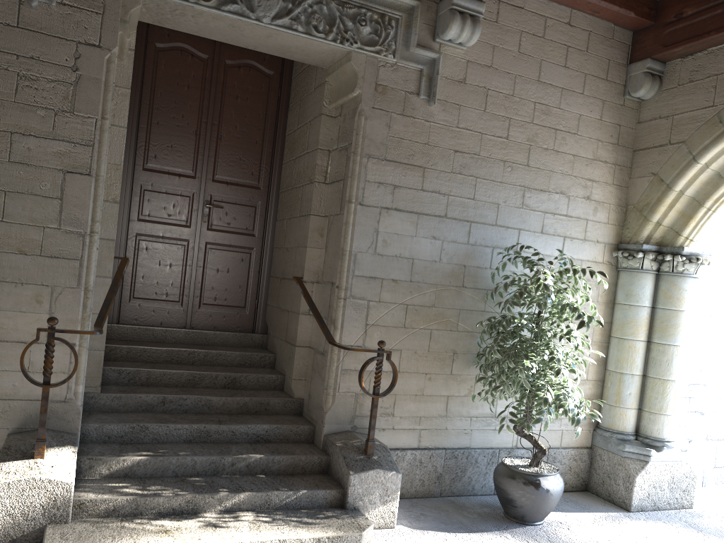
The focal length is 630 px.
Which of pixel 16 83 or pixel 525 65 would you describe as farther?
pixel 525 65

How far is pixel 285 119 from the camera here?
4512mm

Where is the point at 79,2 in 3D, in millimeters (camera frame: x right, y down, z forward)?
(-1310, -1383, 2904)

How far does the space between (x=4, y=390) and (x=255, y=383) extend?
1.49m

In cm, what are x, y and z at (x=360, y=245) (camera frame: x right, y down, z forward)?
(-1, -31, 356)

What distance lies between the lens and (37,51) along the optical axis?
2.85m

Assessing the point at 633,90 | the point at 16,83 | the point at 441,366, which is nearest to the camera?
the point at 16,83

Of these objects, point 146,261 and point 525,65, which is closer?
point 525,65

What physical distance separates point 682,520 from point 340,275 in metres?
2.69

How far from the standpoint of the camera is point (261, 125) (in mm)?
4480

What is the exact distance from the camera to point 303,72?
4.26 m

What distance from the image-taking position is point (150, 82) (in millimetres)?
4162

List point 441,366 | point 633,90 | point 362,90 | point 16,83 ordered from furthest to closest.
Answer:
point 633,90
point 441,366
point 362,90
point 16,83

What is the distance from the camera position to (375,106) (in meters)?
3.53

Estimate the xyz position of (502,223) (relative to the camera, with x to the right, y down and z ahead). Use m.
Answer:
(0.88, -0.49, 3.93)

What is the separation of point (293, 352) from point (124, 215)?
4.80ft

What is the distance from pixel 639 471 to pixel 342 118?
9.56ft

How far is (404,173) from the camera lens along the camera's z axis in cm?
363

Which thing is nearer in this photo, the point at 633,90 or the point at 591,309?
the point at 591,309

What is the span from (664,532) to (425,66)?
3.09 meters

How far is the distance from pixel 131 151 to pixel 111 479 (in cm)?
218

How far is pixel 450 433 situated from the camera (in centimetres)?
391

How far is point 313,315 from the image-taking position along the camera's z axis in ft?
11.8
